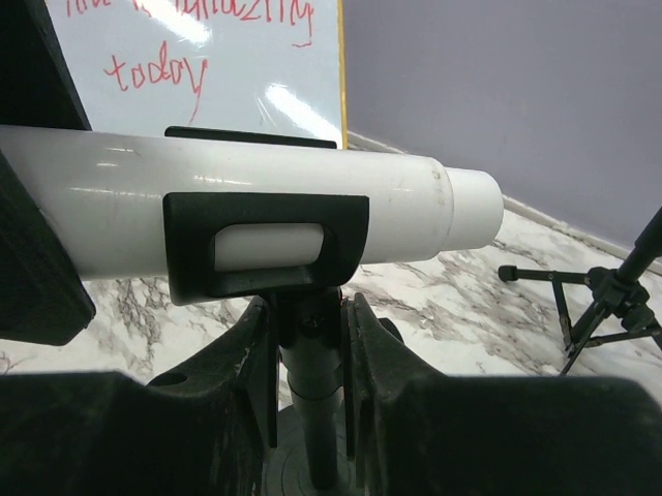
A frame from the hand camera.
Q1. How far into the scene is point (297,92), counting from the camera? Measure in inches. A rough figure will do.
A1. Approximately 19 inches.

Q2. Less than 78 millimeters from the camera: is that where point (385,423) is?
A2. Yes.

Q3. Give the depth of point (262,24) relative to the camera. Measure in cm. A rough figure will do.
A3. Approximately 48 centimeters.

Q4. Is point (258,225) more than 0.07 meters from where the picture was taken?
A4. Yes.

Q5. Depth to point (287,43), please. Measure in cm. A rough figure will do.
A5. Approximately 49 centimeters.

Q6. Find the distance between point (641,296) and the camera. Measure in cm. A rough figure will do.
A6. Approximately 29 centimeters.

